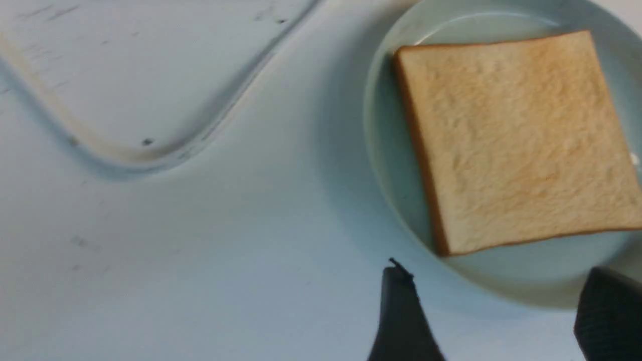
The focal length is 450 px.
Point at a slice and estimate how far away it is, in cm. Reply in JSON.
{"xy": [529, 174], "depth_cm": 23.1}
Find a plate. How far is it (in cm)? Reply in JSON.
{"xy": [533, 272], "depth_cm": 23.5}
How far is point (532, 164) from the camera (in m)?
0.23
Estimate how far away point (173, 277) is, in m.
0.22
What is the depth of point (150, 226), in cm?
22.5
